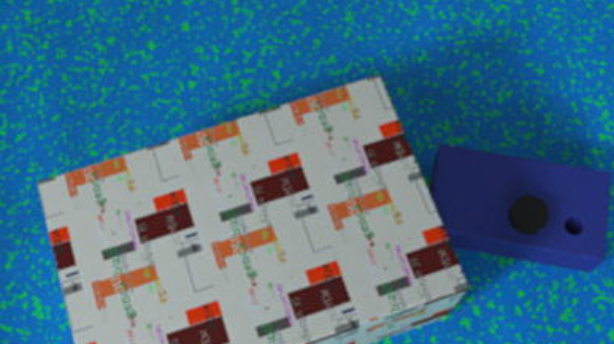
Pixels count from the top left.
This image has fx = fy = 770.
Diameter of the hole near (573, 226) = 1.0 cm
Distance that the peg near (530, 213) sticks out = 0.7 cm
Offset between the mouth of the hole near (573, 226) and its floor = 1.9 cm
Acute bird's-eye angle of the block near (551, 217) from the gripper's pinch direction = 12 deg
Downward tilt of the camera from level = 68 deg
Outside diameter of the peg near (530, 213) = 2.0 cm
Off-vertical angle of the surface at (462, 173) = 90 deg
